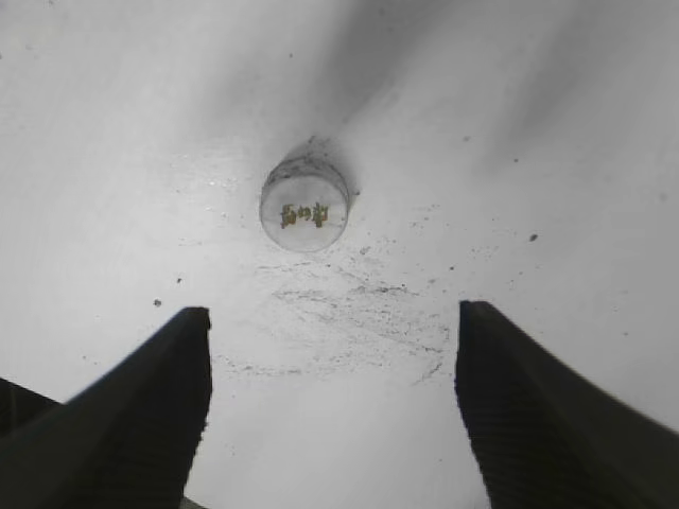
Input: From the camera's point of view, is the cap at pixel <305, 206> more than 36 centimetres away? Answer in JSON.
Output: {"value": false}
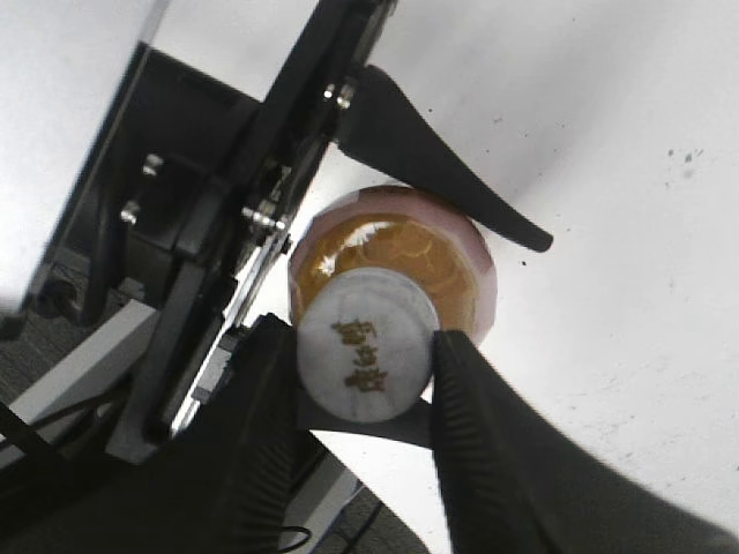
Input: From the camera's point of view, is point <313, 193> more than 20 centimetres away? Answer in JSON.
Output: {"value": true}
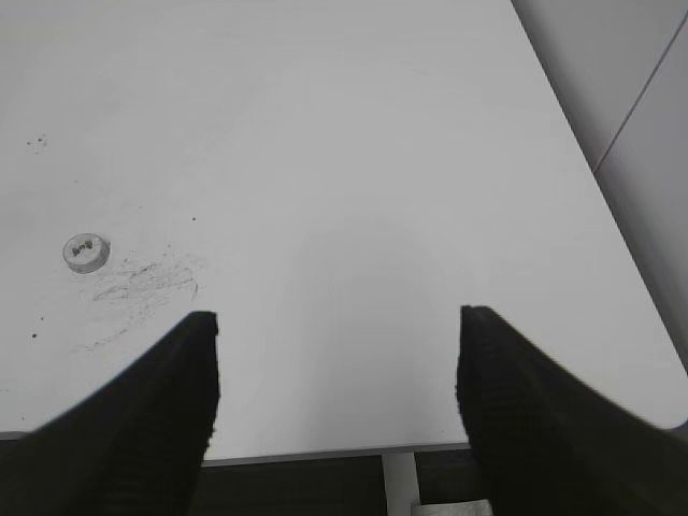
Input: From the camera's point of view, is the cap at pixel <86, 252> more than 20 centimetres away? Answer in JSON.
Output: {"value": true}
